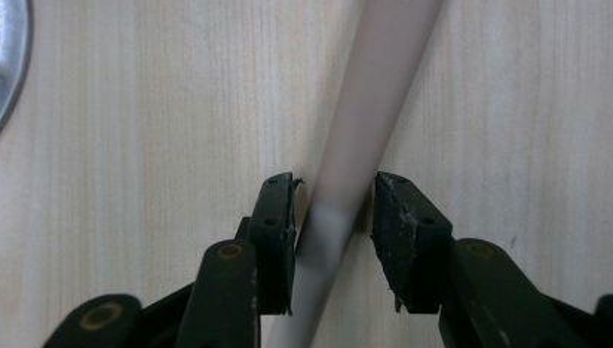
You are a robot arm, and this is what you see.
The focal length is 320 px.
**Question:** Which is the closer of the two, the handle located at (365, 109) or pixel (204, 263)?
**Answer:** Pixel (204, 263) is closer.

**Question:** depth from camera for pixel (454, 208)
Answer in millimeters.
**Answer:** 113 millimeters from the camera.

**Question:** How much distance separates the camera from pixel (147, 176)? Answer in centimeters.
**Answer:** 12.0 centimeters, roughly.

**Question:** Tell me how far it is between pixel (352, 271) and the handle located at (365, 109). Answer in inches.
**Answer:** Somewhere around 2.3 inches.

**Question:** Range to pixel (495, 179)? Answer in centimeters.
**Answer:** Estimated at 11.2 centimeters.

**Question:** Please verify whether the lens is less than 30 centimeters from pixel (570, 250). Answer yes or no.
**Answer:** Yes

